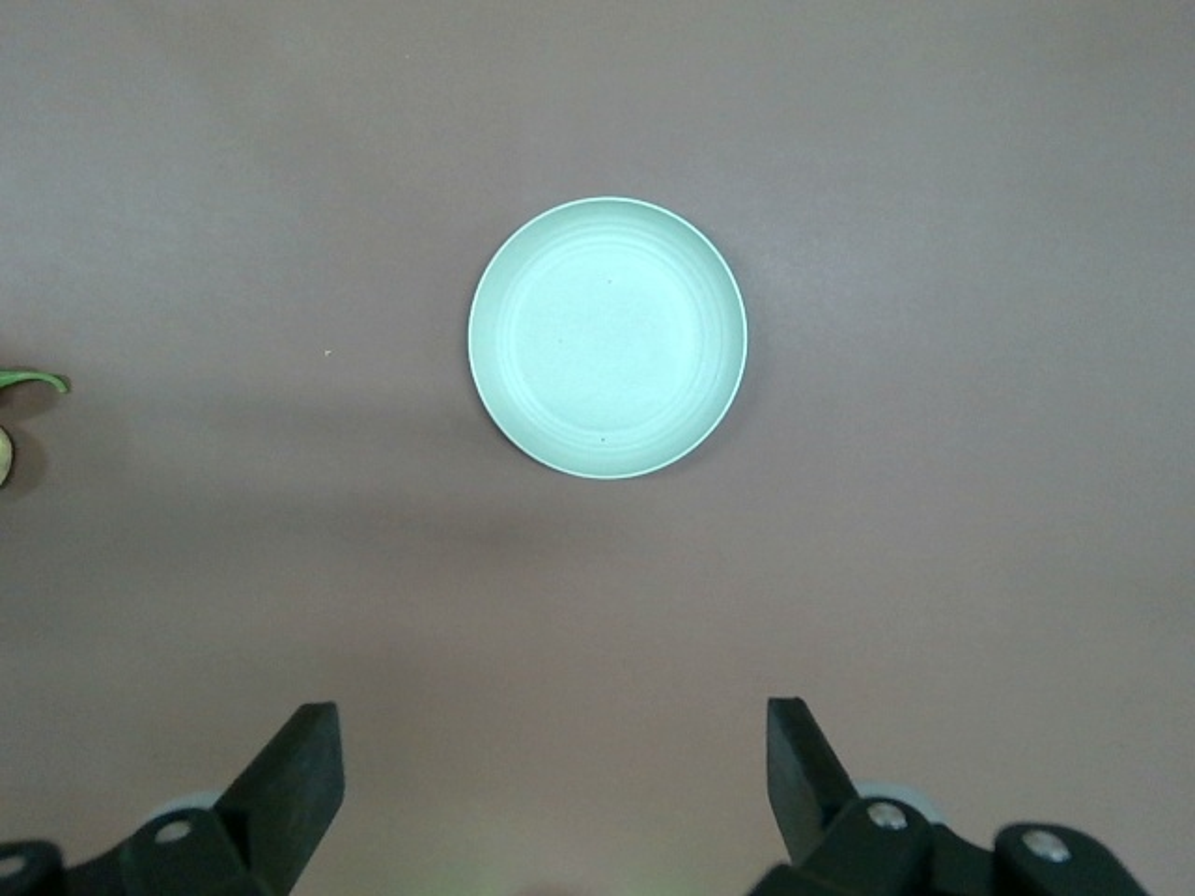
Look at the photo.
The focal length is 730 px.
| true width of the plate (inches) | 8.8 |
| the plate depth (inches) | 23.5 |
